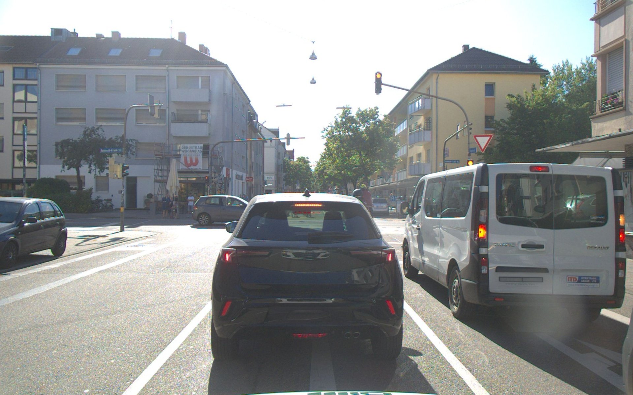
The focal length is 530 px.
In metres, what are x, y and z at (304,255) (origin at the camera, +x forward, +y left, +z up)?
(4.50, 0.14, -0.49)

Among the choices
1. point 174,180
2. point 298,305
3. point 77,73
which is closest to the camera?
point 298,305

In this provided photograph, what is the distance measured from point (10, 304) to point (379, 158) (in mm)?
47562

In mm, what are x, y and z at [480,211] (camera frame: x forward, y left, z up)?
(6353, -1893, -195)

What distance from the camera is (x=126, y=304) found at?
7.57 meters

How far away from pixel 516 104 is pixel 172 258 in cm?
3396

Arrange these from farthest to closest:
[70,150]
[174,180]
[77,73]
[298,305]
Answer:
1. [77,73]
2. [174,180]
3. [70,150]
4. [298,305]

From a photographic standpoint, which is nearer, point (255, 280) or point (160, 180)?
point (255, 280)

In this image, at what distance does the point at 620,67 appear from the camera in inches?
581

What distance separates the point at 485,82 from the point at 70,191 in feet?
120

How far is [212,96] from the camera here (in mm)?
46746

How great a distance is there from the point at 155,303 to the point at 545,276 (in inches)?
207

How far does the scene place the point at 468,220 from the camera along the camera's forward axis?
668 centimetres

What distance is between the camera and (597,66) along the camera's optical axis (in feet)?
51.0

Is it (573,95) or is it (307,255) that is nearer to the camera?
(307,255)

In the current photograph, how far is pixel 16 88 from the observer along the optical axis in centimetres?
4702

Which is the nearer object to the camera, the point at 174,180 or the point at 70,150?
the point at 70,150

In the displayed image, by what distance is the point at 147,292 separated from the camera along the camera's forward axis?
860 cm

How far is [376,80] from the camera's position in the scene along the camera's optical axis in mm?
22181

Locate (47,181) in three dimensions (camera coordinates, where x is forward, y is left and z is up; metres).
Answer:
(40.07, 20.63, 0.93)

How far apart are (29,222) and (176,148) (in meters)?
35.7

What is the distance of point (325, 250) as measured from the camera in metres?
4.51

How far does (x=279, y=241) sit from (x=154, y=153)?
4485cm
